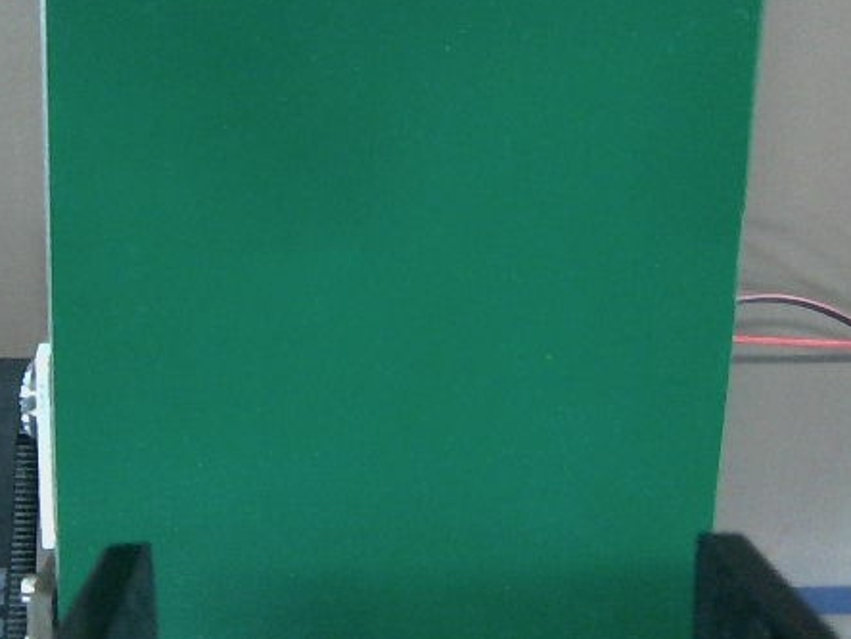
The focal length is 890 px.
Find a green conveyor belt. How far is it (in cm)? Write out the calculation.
Pixel: (401, 45)
Endpoints: (52, 236), (736, 236)
Size in pixels = 736 - 52 = 684 px
Real size ≈ 14.5 cm
Depth = focal length × real size / size in pixels = 890 × 14.5 / 684 = 18.9 cm
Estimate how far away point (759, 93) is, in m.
0.263
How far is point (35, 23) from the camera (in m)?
0.248
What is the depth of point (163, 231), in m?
0.186
